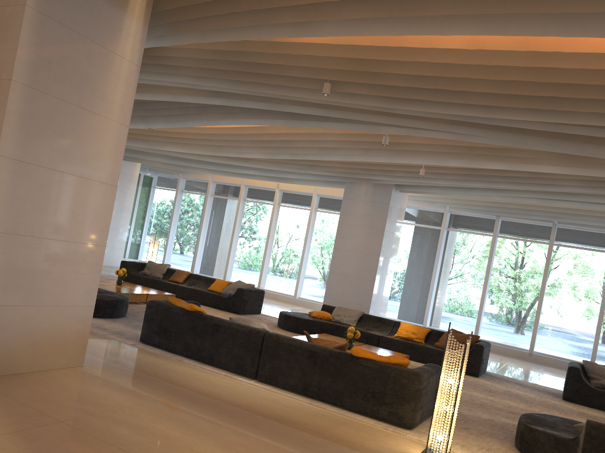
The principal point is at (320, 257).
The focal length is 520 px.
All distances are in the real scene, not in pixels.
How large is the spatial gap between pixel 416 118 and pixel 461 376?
147 inches

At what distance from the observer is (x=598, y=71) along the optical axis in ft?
17.1

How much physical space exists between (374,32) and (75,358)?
13.9 ft

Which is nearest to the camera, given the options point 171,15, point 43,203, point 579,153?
point 43,203

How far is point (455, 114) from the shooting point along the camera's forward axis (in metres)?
6.37

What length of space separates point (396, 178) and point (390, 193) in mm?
1234

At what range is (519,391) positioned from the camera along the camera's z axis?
8517 mm

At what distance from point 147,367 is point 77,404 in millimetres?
1543

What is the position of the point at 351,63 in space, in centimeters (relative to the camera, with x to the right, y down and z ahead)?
(36, -224, 606)

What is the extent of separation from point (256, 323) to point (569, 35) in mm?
4435

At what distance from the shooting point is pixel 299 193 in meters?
16.6

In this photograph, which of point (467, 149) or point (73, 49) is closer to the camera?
point (73, 49)

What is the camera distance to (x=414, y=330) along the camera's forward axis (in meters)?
10.0

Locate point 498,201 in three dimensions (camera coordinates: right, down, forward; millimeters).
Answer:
(4407, -1373, 12993)

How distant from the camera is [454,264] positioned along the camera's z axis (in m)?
14.3

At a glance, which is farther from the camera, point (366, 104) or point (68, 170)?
point (366, 104)

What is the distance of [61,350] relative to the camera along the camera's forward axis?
201 inches

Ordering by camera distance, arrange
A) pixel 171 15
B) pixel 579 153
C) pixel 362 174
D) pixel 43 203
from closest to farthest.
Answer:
1. pixel 43 203
2. pixel 171 15
3. pixel 579 153
4. pixel 362 174

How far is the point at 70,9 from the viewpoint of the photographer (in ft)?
15.1

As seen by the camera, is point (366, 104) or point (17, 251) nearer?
point (17, 251)

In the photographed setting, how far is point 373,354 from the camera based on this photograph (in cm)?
550

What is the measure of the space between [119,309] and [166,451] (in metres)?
5.03

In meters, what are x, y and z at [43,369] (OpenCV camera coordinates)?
(-2.63, 1.07, 4.96)
